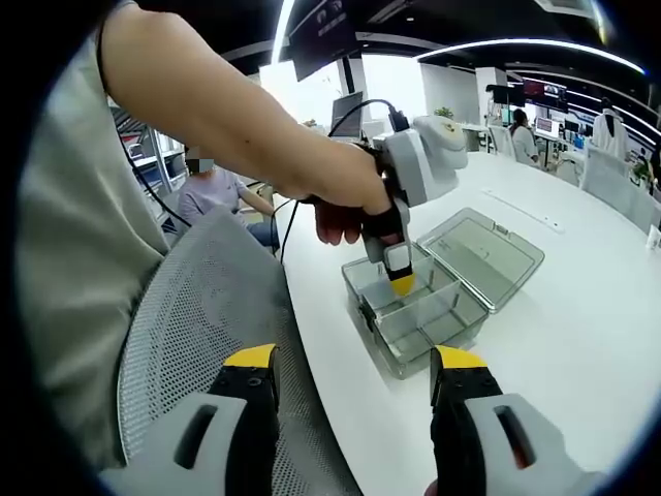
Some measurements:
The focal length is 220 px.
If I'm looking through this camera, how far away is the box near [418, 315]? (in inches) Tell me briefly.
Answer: Estimated at 9.0 in.
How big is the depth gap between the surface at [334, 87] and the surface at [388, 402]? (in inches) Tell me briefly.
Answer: by 110.8 in
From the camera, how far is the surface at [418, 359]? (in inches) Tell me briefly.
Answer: I'd estimate 6.8 in.
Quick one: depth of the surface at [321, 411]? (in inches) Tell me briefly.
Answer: It's 7.2 in away.
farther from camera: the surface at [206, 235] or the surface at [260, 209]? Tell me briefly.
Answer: That's the surface at [260, 209].
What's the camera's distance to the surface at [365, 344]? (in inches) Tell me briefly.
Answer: That's 9.5 in.
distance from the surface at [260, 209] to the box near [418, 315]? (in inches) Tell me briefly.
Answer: Best guess: 45.8 in.
